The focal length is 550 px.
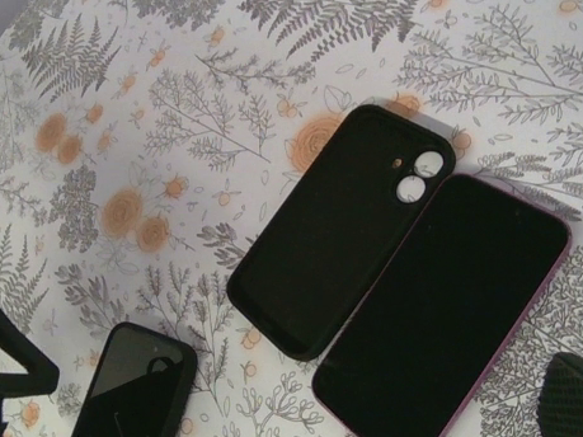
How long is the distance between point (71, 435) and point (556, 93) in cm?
36.6

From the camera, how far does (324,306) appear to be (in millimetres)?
314

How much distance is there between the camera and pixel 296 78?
0.388 metres

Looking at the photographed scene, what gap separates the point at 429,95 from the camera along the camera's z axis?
334 millimetres

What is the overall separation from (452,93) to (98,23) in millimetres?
374

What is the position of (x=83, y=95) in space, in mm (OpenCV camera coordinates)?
(-197, -116, 502)

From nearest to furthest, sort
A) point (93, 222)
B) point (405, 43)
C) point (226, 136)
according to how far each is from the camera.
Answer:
point (405, 43) < point (226, 136) < point (93, 222)

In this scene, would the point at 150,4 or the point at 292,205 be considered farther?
the point at 150,4

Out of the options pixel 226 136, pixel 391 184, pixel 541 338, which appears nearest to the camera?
pixel 541 338

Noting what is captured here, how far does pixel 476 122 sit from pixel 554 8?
0.264 ft

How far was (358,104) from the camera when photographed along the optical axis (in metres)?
0.356

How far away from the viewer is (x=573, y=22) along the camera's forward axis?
30.8 centimetres

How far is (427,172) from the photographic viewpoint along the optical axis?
0.319m

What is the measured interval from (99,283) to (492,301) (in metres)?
0.281

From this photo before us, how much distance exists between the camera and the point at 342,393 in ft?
0.960

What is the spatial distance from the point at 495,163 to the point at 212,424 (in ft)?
0.731

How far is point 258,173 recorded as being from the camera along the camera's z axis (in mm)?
375

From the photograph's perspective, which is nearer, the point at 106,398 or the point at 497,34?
the point at 497,34

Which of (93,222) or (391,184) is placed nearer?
(391,184)

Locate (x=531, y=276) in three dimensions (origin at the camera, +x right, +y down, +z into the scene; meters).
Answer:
(0.114, 0.027, 0.267)

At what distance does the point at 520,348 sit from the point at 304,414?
11.9 centimetres

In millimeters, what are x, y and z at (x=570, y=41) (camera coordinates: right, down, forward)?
(155, -98, 305)

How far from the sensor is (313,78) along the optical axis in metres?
0.380
